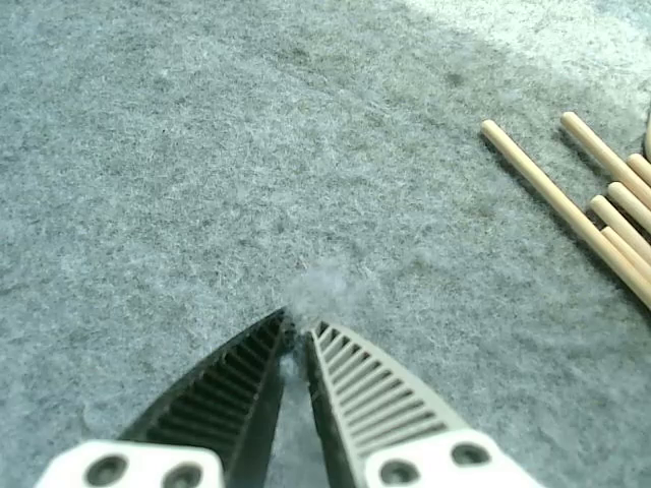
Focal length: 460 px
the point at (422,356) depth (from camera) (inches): 6.2
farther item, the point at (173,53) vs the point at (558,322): point at (173,53)
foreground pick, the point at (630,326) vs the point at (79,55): point at (630,326)
